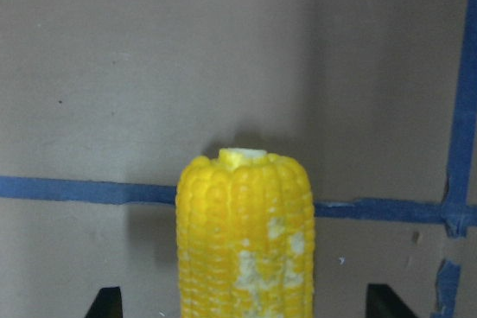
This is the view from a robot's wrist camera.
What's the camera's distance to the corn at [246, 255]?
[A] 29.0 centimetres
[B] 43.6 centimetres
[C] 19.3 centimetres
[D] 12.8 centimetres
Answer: [D]
